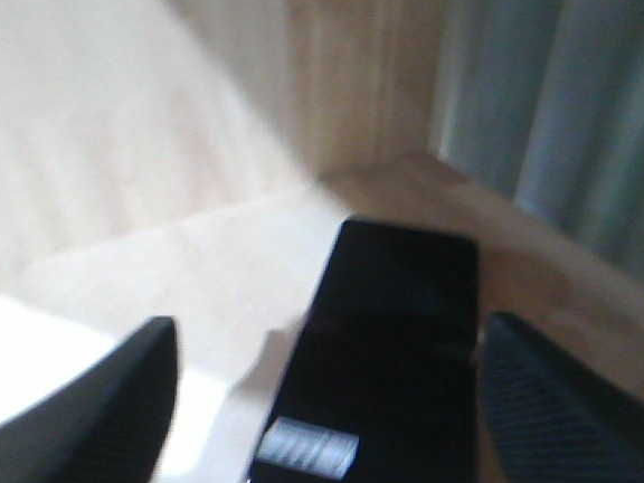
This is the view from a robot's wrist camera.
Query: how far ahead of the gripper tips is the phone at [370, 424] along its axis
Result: 68 millimeters more.
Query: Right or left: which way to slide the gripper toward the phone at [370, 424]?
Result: Right for the phone at [370, 424].
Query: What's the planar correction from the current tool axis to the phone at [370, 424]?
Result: It's 16 millimeters right and 79 millimeters down in the gripper's frame.
